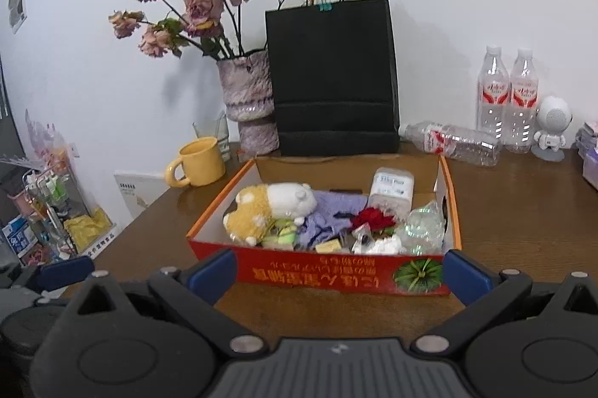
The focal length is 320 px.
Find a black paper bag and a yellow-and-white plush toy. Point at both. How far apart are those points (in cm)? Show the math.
Black paper bag: pixel (331, 53), depth: about 57.7 cm
Yellow-and-white plush toy: pixel (260, 204), depth: about 43.6 cm
Gap in the image plane: about 29.3 cm
Depth gap = 57.7 - 43.6 = 14.1 cm
Straight-line distance = sqrt(gap in the image plane^2 + depth gap^2) = sqrt(29.3^2 + 14.1^2) = 32.5 cm
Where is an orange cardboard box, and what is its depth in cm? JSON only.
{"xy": [339, 272], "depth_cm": 33.8}
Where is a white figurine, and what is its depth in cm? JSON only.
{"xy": [553, 117], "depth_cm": 53.7}
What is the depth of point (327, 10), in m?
0.544
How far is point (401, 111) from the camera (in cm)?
70.9
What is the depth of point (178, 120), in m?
0.910
